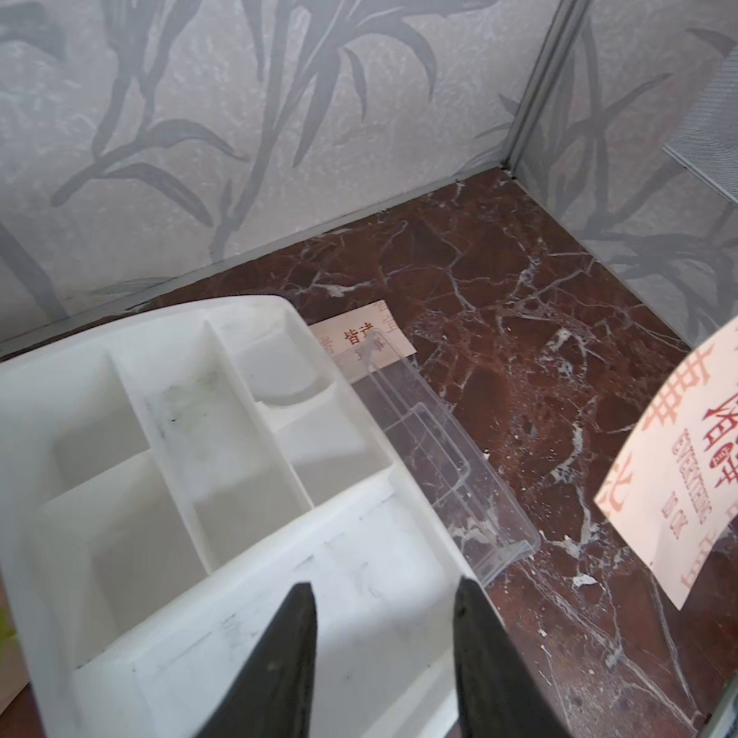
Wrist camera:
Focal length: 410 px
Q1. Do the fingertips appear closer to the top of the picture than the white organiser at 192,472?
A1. no

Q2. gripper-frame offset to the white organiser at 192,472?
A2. 0.113 meters left, then 0.074 meters down, then 0.128 meters forward

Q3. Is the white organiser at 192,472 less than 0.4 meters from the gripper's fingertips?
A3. yes

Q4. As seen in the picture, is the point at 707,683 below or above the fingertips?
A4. below

